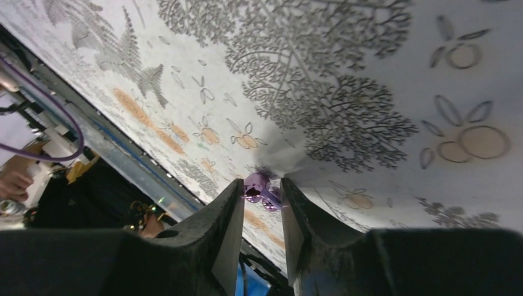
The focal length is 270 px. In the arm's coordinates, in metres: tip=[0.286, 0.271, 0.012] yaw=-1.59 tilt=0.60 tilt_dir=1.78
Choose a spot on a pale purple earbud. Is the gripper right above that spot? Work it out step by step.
Pale purple earbud: at (256, 187)
Where the gripper would land: (271, 172)
Offset right in the image ≈ -0.004 m
Offset up in the image ≈ -0.007 m
Image right, in the arm's axes = (cos(yaw), sin(yaw)) = (cos(-1.59), sin(-1.59)) = (-0.019, -1.000)
Image up, in the arm's axes = (-sin(yaw), cos(yaw)) = (1.000, -0.019)
Move = offset right × image right + offset up × image up = -0.004 × (-0.019, -1.000) + (-0.007) × (1.000, -0.019) = (-0.007, 0.004) m
Goal = tip + move = (0.286, 0.271) + (-0.007, 0.004) = (0.279, 0.275) m
Distance to move = √((-0.007)² + 0.004²) = 0.008 m
Lined up (within 0.02 m)? 0.008 < 0.02, so yes
